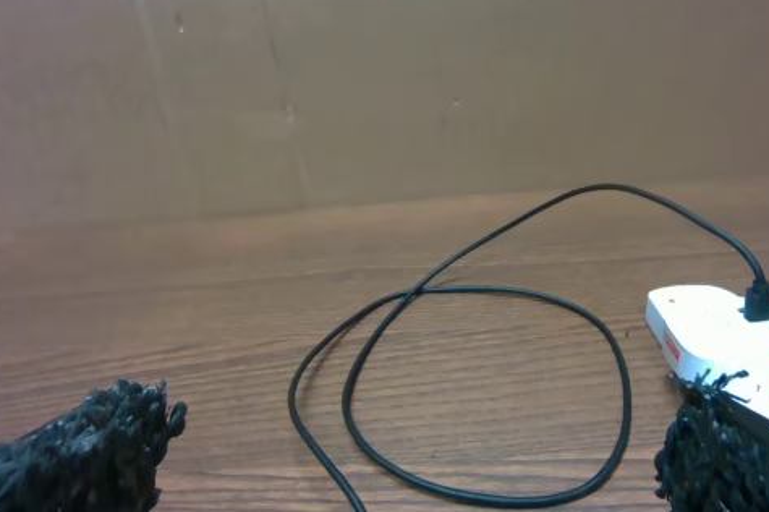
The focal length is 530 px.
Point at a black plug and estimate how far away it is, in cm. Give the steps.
Pixel: (758, 310)
Endpoints: (757, 322), (762, 280)
Size in pixels = sqrt((762 - 757)^2 + (322 - 280)^2) = 42 px
True size ≈ 2.4 cm
Depth = focal length * true size / size in pixels = 530 * 2.4 / 42 = 30.3 cm
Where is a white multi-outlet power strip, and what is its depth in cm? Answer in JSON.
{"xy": [714, 344], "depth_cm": 28.9}
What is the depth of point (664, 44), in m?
0.56
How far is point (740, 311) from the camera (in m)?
0.30
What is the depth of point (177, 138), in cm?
62.3
